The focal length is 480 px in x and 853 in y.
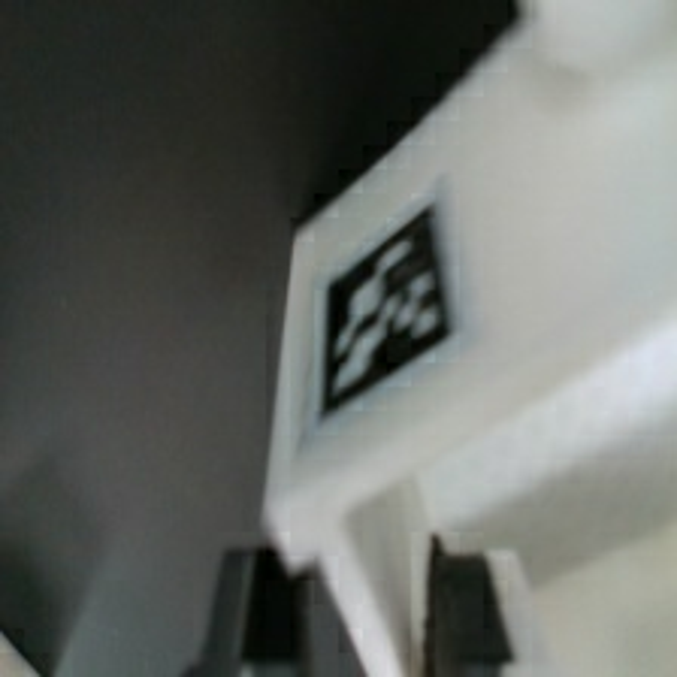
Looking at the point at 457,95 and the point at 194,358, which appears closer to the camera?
the point at 457,95

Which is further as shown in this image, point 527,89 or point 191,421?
point 191,421

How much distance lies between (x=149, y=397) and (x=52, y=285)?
0.96 inches

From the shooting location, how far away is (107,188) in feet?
0.32

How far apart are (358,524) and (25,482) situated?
0.10 metres

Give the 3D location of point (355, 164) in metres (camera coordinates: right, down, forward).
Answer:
(0.002, -0.019, 0.093)

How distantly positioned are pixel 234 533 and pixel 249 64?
0.07 meters

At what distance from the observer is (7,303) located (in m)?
0.11

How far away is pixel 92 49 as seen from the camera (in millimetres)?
87

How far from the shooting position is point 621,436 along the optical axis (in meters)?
0.11

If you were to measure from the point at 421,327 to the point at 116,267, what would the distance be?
0.223 feet

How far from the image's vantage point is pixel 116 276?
10.3 centimetres

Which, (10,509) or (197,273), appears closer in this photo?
(197,273)

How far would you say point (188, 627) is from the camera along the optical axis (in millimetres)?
144

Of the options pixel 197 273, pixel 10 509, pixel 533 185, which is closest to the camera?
pixel 533 185

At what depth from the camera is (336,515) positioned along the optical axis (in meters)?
0.07

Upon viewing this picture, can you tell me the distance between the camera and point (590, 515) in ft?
0.40

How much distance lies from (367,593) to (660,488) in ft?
0.28

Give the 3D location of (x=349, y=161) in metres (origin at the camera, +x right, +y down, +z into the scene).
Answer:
(0.001, -0.019, 0.093)

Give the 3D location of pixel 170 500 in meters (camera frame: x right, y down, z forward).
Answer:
(-0.045, 0.025, 0.126)

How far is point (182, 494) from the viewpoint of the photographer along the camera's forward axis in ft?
0.41

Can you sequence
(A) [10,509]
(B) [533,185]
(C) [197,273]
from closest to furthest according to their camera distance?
(B) [533,185] → (C) [197,273] → (A) [10,509]
